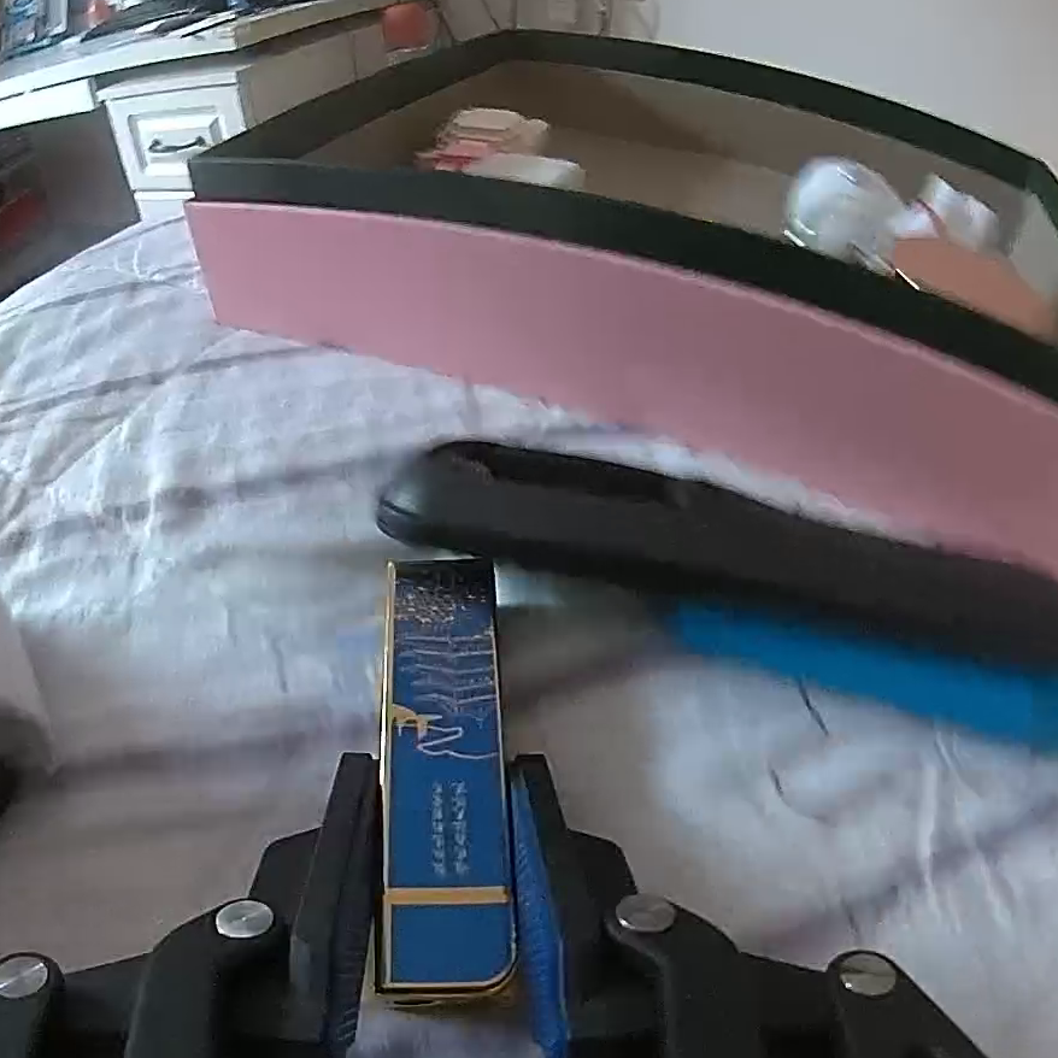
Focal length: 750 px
(1) Measure the width of the thin blue box at (447,733) from the image. Measure in cm.
Solution: Around 1.9 cm
(2) the depth at the pink box at (634,335)? Measure in cm.
Solution: Around 15.9 cm
(3) What's the length of the vector from the thin blue box at (447,733) to the pink box at (634,335)? Measure in cm.
Solution: Around 10.1 cm
